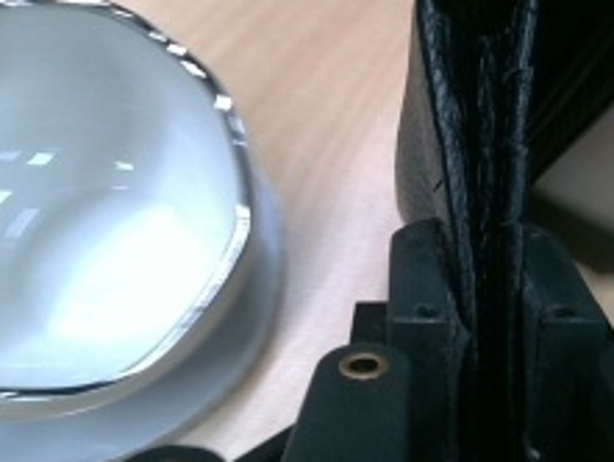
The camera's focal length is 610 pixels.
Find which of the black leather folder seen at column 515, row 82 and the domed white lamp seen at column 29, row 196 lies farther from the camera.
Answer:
the domed white lamp
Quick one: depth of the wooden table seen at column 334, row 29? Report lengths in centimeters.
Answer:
around 33.4 cm
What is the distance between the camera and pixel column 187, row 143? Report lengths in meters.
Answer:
around 0.254 m
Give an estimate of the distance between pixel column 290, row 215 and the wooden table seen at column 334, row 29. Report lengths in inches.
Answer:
around 4.6 in
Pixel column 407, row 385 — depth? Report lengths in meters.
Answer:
around 0.068 m
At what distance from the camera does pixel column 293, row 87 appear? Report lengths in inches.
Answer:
around 12.5 in
